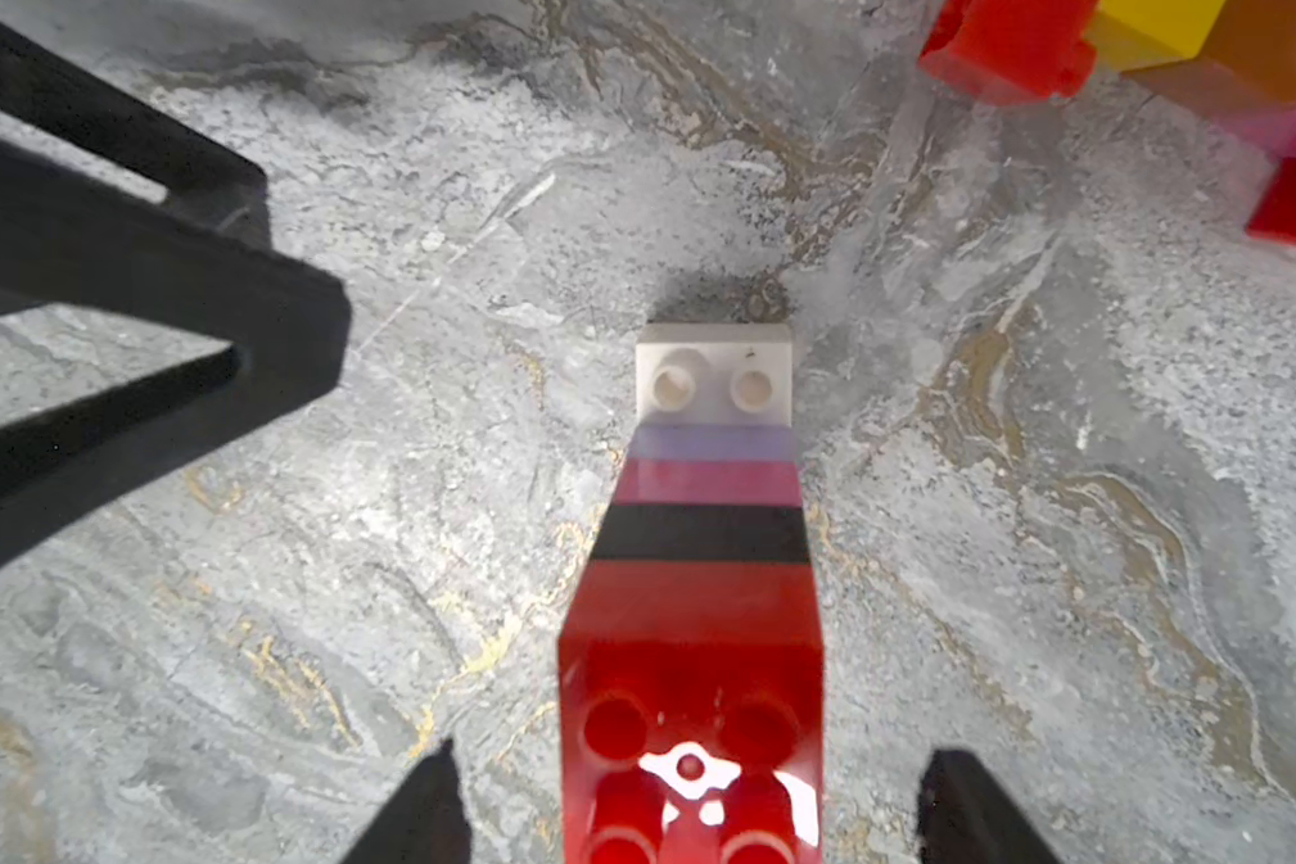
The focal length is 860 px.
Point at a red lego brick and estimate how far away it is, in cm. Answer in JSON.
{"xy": [692, 643], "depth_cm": 10.2}
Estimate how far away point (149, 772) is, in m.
0.22
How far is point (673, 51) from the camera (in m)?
0.18
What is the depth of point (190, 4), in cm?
18.6
